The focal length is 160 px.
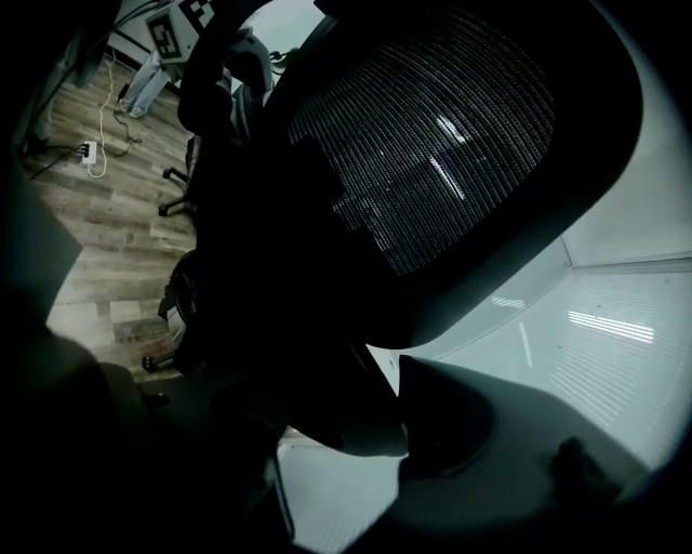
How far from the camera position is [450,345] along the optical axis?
92.2cm

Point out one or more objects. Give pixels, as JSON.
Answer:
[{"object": "mesh", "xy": [433, 118]}]

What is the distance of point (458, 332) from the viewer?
36.09 inches
